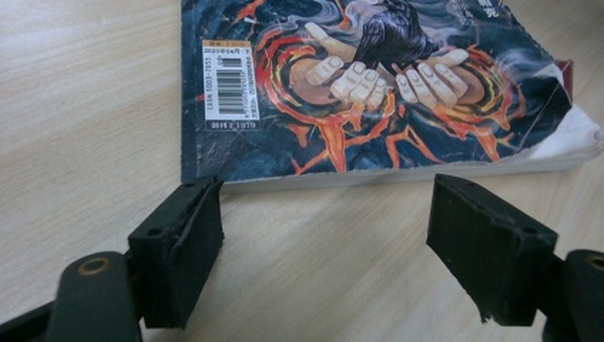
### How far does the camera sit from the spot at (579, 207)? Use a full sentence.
In this image, the depth of the spot at (579, 207) is roughly 14.7 centimetres.

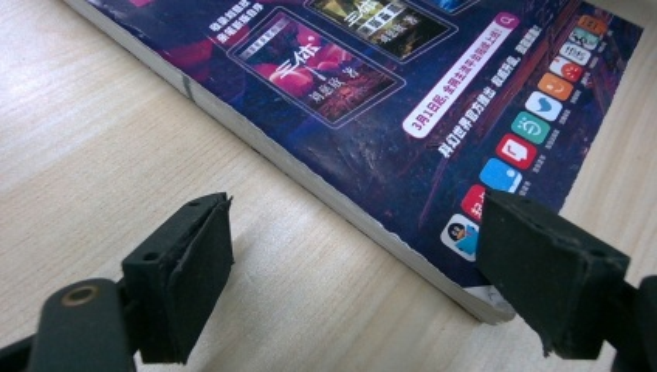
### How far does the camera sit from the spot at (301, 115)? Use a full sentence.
In this image, the depth of the spot at (301, 115) is roughly 12.4 centimetres.

